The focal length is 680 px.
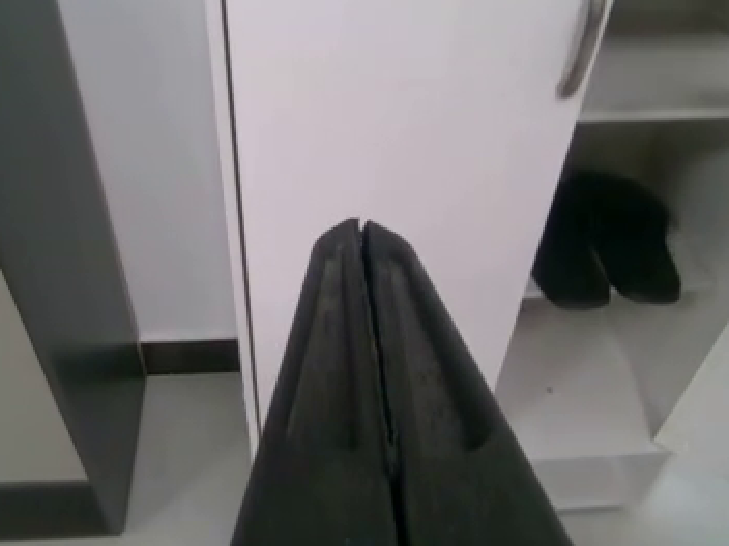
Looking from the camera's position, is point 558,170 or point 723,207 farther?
point 723,207

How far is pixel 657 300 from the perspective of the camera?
0.737 meters

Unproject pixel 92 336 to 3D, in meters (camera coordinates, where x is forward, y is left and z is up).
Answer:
(0.762, 0.312, -0.071)

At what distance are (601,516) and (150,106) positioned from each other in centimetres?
78.6

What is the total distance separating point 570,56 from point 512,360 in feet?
1.752

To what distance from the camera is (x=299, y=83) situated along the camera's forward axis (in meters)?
0.455

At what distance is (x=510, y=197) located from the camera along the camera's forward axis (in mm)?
551

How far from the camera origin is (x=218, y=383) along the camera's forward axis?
104.4 cm

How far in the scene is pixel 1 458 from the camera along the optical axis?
28.34 inches

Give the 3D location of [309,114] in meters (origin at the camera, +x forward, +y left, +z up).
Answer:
(0.472, 0.039, 0.109)

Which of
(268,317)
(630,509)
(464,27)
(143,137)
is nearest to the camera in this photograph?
(464,27)

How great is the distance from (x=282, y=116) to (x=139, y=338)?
645mm

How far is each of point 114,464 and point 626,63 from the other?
28.64 inches

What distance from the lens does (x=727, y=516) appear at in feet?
3.195

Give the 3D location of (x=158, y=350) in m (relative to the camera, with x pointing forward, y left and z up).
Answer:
(1.031, 0.317, -0.118)

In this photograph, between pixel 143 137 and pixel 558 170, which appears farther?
pixel 143 137

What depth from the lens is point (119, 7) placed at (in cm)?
67.8

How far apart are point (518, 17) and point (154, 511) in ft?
2.532

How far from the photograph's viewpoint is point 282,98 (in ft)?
1.506

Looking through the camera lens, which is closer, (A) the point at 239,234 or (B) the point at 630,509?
(A) the point at 239,234

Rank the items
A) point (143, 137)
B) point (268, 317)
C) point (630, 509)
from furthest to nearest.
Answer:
point (630, 509)
point (143, 137)
point (268, 317)

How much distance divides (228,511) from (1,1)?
2.223ft

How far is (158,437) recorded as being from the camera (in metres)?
0.978
